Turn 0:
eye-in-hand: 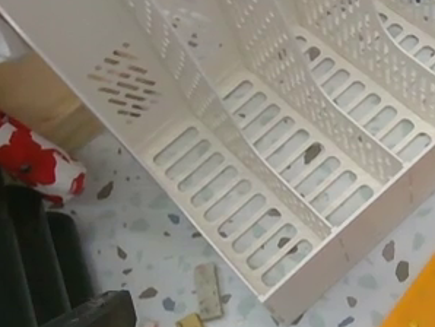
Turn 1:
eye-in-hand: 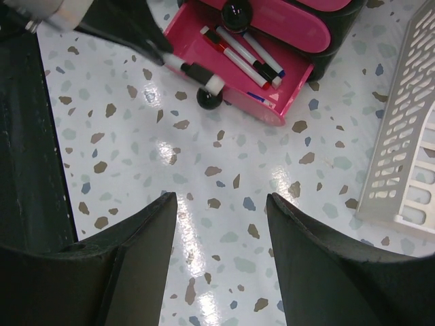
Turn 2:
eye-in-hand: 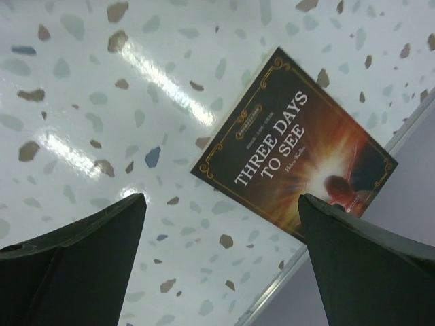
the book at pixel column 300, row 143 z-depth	28.2 centimeters.
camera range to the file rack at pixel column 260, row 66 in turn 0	62.2 centimeters.
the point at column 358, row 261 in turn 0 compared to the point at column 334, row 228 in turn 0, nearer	The point at column 334, row 228 in turn 0.
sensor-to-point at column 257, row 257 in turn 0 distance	55.3 centimeters.
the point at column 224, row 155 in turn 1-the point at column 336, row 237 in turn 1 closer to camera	The point at column 336, row 237 in turn 1.
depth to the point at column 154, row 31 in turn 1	20.0 centimeters.
